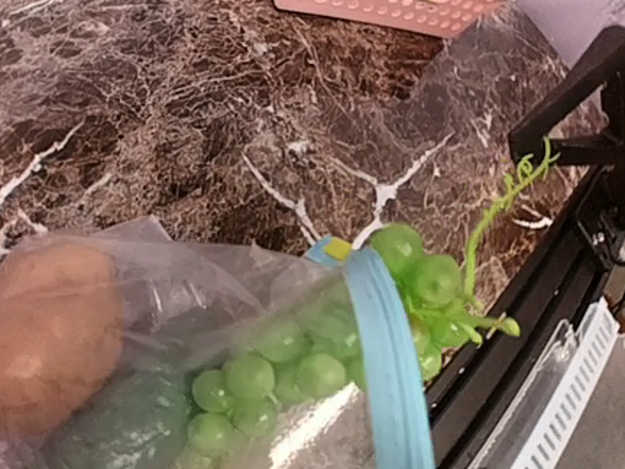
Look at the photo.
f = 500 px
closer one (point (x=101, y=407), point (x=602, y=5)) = point (x=101, y=407)
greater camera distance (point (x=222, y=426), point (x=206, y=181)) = point (x=206, y=181)
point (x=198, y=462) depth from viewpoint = 19.6 centimeters
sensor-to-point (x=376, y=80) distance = 36.9 centimeters
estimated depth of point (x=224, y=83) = 30.3 centimeters
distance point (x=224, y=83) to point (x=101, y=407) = 20.7 centimeters
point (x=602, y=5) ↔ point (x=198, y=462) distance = 70.3 centimeters
